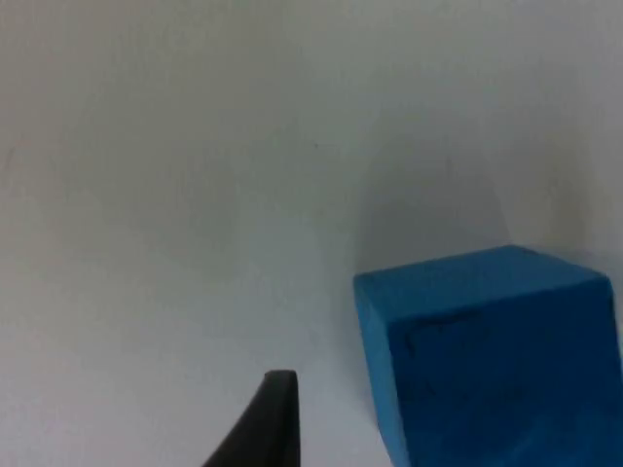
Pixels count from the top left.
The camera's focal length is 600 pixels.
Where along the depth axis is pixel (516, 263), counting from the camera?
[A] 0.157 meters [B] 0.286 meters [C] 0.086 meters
A
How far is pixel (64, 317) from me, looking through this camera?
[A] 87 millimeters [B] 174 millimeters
B
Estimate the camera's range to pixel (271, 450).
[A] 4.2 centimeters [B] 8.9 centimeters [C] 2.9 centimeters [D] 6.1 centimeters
B
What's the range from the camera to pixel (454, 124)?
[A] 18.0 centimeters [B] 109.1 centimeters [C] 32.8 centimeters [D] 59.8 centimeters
A
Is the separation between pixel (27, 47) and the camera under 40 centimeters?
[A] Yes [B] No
A
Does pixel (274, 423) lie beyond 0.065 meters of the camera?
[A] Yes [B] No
A
